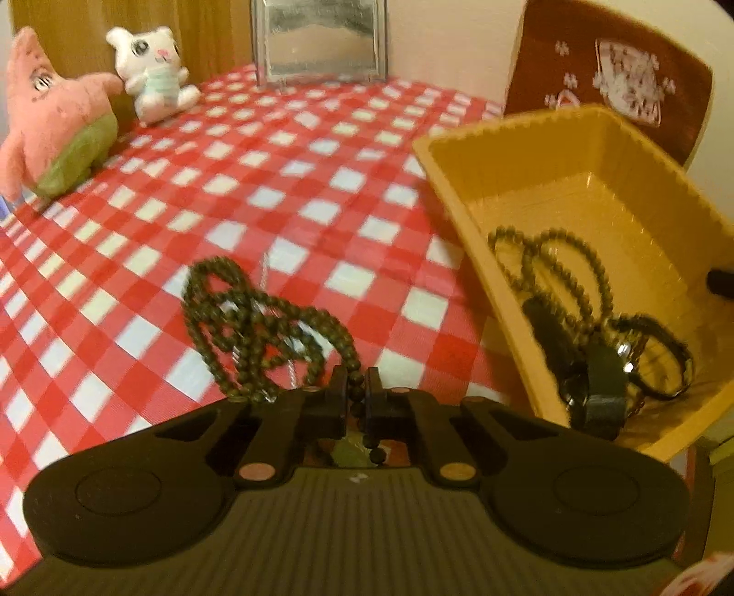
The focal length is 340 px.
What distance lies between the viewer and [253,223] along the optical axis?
0.270 metres

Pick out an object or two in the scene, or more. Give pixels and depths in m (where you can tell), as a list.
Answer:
- bead bracelet (549, 256)
- white bunny plush (157, 86): 0.368 m
- long dark bead necklace (256, 317)
- watch (651, 362)
- red checked tablecloth (299, 184): 0.306 m
- yellow plastic tray (549, 132): 0.246 m

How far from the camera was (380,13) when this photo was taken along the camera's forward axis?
43.2 centimetres

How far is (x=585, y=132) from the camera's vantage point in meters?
0.243

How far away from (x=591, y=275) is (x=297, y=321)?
21.6 cm

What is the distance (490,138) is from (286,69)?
1.301ft

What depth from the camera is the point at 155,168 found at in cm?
32.9

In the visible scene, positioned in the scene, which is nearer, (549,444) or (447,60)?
(549,444)

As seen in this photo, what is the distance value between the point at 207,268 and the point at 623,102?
1.429 ft

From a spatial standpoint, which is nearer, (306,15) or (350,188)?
(350,188)

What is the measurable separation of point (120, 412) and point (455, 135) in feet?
1.020

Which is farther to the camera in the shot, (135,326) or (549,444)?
(135,326)

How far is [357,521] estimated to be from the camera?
48 mm

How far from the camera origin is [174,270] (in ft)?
0.773

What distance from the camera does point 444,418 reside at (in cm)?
8.4

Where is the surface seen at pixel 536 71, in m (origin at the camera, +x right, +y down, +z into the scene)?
(0.210, -0.258, 0.301)

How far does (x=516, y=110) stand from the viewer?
347mm

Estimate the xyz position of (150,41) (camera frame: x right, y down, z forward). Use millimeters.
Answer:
(-310, -373, 335)
